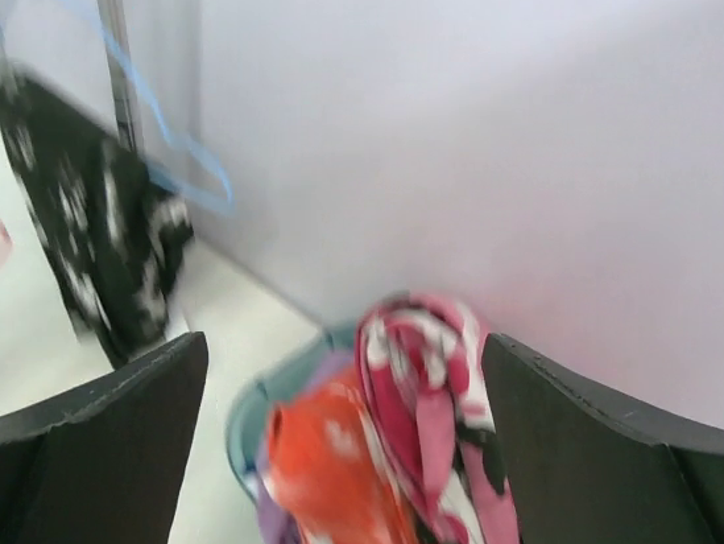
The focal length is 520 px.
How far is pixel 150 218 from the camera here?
0.484 meters

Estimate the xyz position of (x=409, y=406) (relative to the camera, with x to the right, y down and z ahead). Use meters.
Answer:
(0.032, 0.091, 0.351)

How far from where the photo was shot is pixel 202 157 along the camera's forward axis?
25.72 inches

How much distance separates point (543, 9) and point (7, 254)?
0.676 metres

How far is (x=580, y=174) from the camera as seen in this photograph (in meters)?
0.402

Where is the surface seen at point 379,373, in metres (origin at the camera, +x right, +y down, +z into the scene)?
(0.011, 0.068, 0.348)

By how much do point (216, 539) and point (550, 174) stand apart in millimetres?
461

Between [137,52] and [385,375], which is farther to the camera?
[137,52]

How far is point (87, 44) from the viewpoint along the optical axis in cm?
65.0

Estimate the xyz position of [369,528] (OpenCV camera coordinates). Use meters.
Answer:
(0.005, 0.170, 0.339)

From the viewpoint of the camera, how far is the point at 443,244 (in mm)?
518

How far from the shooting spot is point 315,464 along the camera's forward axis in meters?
0.341

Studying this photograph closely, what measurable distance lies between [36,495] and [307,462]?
29.2 centimetres

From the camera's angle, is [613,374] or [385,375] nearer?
[385,375]

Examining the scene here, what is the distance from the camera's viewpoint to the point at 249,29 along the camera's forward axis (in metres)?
0.495

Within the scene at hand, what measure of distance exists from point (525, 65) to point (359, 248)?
0.274 metres

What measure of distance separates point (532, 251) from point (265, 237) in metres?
0.349

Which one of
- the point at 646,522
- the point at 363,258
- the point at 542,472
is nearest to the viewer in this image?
the point at 646,522

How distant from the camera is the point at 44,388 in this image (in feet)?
1.824

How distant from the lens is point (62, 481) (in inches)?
2.76

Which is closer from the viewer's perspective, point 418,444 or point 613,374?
point 418,444

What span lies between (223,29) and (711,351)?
532mm

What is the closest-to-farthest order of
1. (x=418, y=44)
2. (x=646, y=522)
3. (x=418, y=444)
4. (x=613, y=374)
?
1. (x=646, y=522)
2. (x=418, y=444)
3. (x=418, y=44)
4. (x=613, y=374)
